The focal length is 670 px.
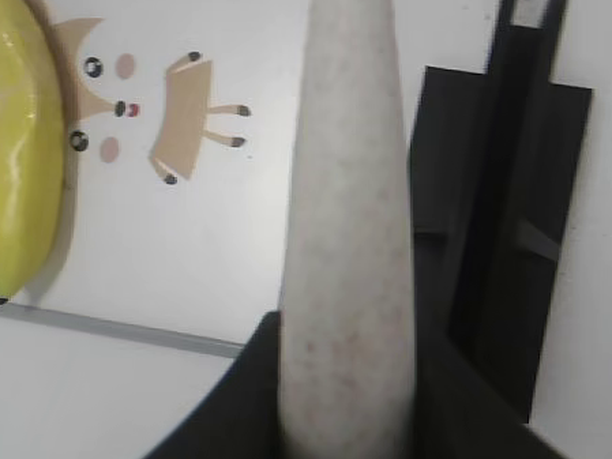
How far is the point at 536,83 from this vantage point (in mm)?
188

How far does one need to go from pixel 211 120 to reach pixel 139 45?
5.5cm

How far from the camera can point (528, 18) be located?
0.307m

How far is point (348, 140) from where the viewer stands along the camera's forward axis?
0.307 feet

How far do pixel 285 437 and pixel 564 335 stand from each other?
0.240m

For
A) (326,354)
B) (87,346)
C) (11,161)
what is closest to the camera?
(326,354)

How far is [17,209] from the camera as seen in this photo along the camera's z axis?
1.056 ft

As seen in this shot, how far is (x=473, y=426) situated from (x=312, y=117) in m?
0.047

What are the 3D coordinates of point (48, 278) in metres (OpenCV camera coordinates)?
(-0.130, 0.025, 0.351)

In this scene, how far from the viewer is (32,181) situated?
32.4 cm

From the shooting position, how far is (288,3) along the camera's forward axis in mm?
328

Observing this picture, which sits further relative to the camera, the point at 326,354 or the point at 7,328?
the point at 7,328

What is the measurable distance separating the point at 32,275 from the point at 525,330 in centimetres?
23.5

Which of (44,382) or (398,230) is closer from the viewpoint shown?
(398,230)

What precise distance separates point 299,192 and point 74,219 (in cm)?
27.8

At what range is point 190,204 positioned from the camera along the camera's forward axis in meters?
0.336

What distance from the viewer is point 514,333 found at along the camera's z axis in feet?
0.982

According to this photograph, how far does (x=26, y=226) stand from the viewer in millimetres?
324

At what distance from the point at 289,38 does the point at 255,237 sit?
0.098 meters

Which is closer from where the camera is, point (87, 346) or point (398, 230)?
point (398, 230)

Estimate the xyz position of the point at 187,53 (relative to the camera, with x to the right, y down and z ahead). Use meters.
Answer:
(-0.059, -0.088, 0.339)

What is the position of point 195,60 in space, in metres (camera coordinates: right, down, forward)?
(-0.055, -0.084, 0.338)

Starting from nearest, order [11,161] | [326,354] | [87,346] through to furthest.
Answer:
[326,354] → [11,161] → [87,346]
